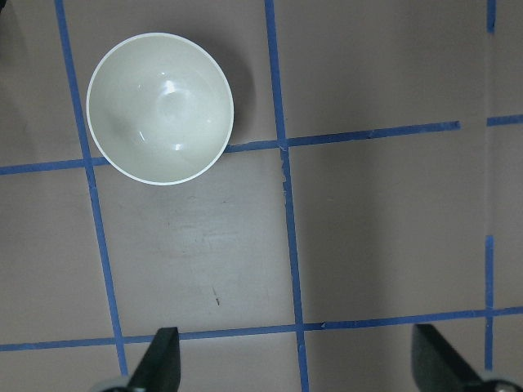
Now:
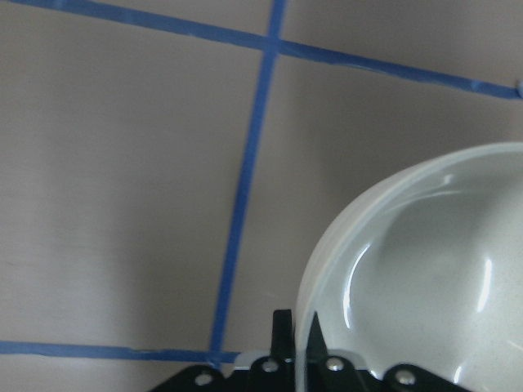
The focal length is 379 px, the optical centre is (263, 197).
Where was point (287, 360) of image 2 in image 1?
on the gripper
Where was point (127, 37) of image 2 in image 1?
out of view
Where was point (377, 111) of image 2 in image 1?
out of view
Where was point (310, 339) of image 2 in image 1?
on the gripper
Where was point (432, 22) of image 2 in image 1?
out of view
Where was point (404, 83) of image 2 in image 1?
out of view
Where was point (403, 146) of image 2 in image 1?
out of view
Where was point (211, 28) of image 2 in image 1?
out of view
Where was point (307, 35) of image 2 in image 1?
out of view
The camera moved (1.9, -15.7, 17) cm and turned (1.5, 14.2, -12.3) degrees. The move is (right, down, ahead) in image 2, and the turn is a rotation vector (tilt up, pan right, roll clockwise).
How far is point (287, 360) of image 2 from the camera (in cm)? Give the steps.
Match in image 1: it moves with the camera, so can't triangulate
Estimated depth ≈ 12.0 cm
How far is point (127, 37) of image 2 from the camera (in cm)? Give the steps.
Match in image 1: out of view, so can't triangulate
Estimated depth ≈ 24.6 cm
